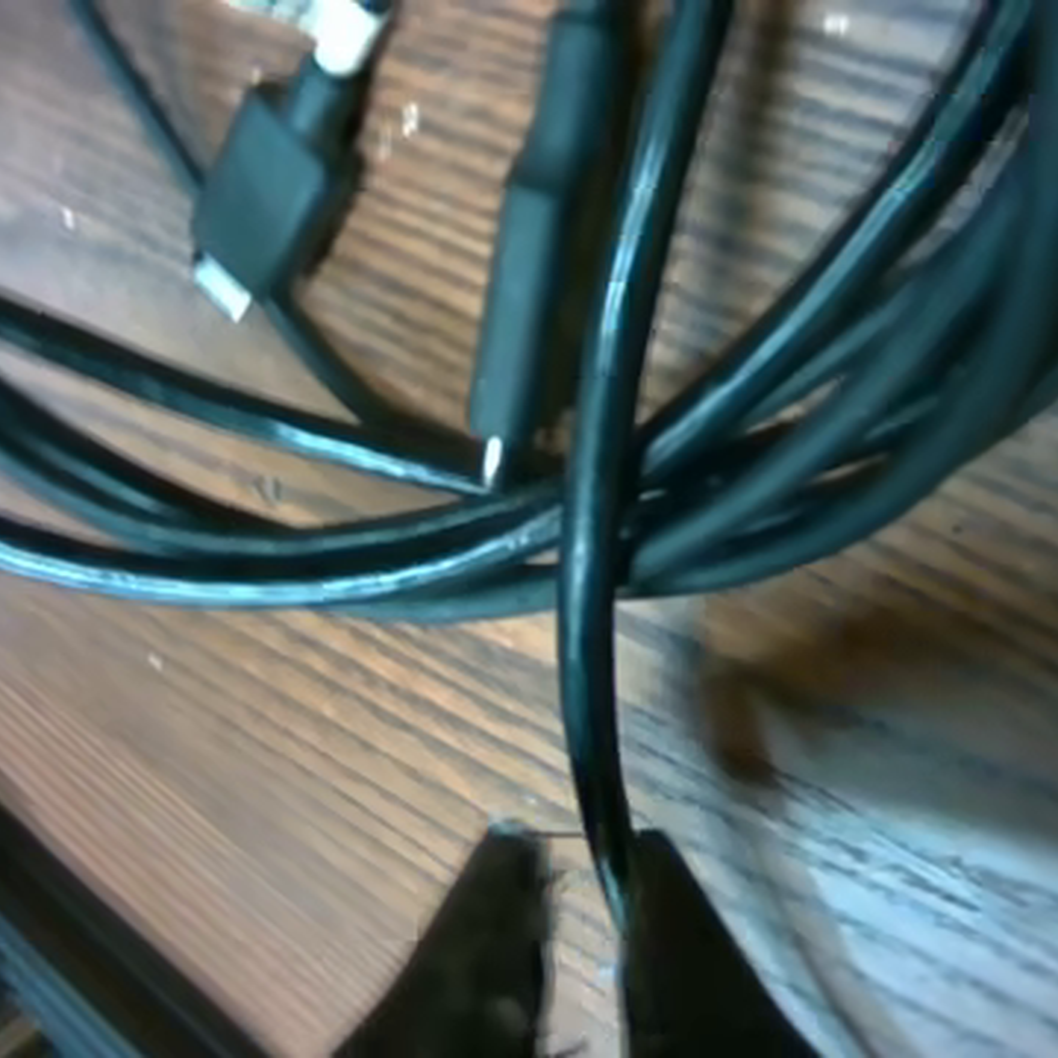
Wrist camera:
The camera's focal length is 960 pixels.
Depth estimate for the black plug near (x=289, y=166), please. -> 96 mm
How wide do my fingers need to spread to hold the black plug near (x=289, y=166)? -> 15 mm
